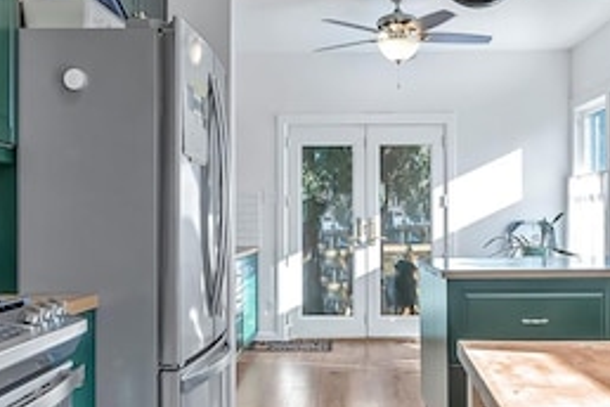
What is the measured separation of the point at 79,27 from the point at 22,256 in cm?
73

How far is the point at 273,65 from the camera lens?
7.92 m

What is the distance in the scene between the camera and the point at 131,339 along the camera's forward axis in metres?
2.54

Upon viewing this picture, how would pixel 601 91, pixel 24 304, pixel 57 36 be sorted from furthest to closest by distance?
pixel 601 91 > pixel 57 36 > pixel 24 304

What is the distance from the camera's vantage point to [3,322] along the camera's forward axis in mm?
1890

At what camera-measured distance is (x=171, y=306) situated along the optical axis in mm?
2547

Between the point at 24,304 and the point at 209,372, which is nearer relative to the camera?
the point at 24,304

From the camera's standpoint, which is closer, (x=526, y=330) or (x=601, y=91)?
(x=526, y=330)

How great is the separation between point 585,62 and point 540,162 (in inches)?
39.2

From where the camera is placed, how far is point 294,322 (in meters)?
7.92

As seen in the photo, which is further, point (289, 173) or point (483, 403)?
point (289, 173)

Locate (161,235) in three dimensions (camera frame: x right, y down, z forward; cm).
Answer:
(-42, 10, 255)

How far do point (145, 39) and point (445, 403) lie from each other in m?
2.19

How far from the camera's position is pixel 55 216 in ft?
8.38

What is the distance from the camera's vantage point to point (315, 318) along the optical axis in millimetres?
7941

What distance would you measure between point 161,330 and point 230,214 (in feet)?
2.57

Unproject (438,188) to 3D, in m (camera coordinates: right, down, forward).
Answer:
(1.24, -0.13, 7.81)

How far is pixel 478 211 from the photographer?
7.78 metres

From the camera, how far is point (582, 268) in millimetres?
3801

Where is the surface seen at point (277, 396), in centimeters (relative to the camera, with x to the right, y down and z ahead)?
(-17, 122, 535)

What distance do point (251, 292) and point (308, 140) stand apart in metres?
1.62

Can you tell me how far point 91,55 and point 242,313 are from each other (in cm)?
417

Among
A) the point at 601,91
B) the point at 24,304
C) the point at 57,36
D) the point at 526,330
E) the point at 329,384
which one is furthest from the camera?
the point at 601,91
